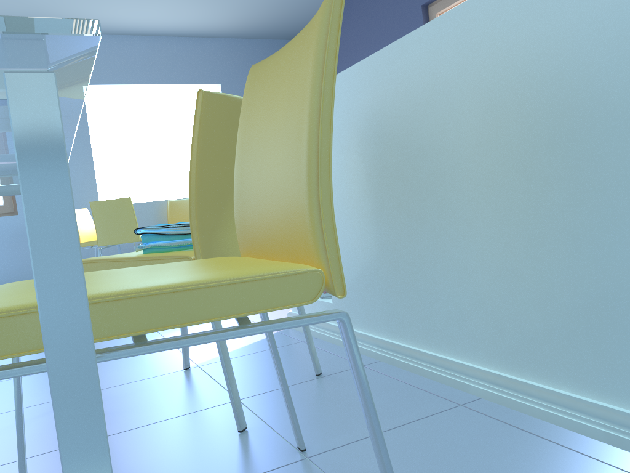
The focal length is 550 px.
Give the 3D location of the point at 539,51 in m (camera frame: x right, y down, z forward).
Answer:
(0.38, -0.31, 0.92)

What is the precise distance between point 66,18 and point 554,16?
79 cm

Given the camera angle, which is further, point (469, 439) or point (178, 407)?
point (178, 407)

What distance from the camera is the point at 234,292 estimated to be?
0.58 metres

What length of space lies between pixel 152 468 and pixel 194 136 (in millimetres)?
639

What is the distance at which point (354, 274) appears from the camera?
159cm

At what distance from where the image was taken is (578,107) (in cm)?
87

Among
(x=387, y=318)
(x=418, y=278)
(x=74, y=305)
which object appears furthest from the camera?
(x=387, y=318)

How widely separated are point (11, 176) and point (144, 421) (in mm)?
610

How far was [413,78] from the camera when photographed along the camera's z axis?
1.23 metres

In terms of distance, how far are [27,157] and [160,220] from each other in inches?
229

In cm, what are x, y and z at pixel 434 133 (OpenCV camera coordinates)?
(26, -22, 119)

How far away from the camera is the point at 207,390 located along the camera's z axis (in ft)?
4.65

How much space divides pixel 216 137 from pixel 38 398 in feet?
3.15

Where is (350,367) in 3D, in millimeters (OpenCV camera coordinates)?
(44, 159, 662)

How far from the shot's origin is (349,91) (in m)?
1.48

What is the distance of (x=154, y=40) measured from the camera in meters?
5.96

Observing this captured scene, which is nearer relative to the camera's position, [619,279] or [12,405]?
[619,279]

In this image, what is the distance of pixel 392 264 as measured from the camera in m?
1.40

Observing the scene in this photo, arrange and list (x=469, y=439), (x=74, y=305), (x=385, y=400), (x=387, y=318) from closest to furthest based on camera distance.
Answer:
(x=74, y=305) → (x=469, y=439) → (x=385, y=400) → (x=387, y=318)

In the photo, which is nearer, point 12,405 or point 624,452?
point 624,452

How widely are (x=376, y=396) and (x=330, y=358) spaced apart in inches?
14.5

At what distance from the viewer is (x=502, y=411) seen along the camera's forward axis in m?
1.07
